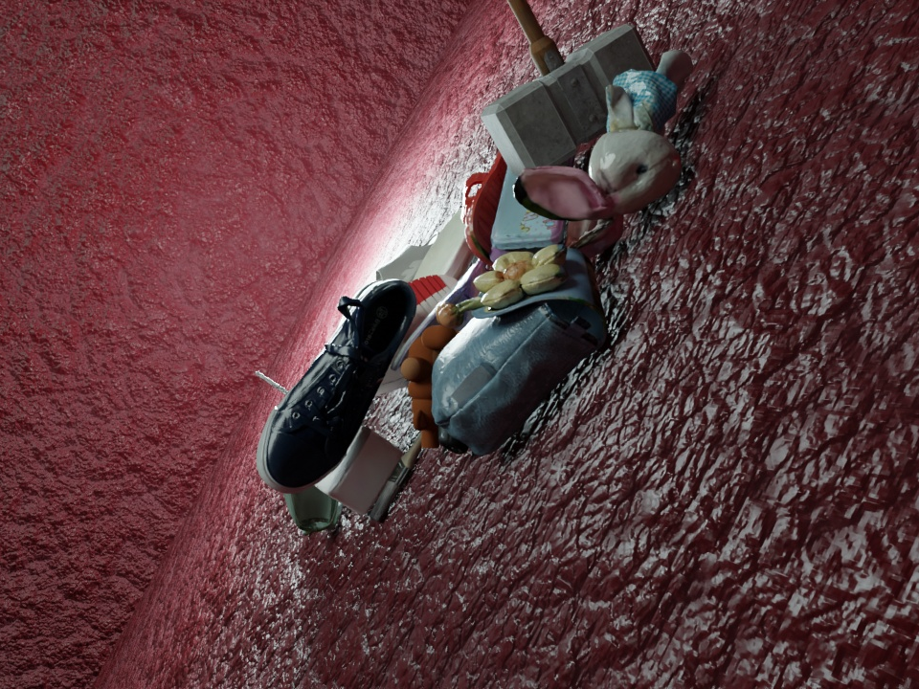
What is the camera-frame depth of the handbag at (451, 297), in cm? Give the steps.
Edge pixels: (486, 266), (392, 370)
Physical size across the line of sight ≈ 16.4 cm
Size in the image = √((486 - 392)² + (370 - 266)²) = 140 px
Focal length ≈ 880 px
Depth = focal length × physical size / size in the image = 880 × 16.4 / 140 = 103.1 cm
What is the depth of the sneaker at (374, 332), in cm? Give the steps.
Edge pixels: (294, 389), (456, 281)
Physical size across the line of sight ≈ 26.0 cm
Size in the image = √((456 - 294)² + (389 - 281)²) = 195 px
Depth = focal length × physical size / size in the image = 880 × 26.0 / 195 = 117.3 cm
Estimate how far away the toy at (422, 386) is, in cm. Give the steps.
Edge pixels: (440, 324), (421, 447)
Physical size across the line of sight ≈ 13.2 cm
Size in the image = √((440 - 421)² + (447 - 324)²) = 124 px
Depth = focal length × physical size / size in the image = 880 × 13.2 / 124 = 93.7 cm
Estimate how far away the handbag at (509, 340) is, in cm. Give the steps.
Edge pixels: (590, 274), (438, 431)
Physical size across the line of sight ≈ 18.9 cm
Size in the image = √((590 - 438)² + (431 - 274)²) = 219 px
Depth = focal length × physical size / size in the image = 880 × 18.9 / 219 = 75.9 cm
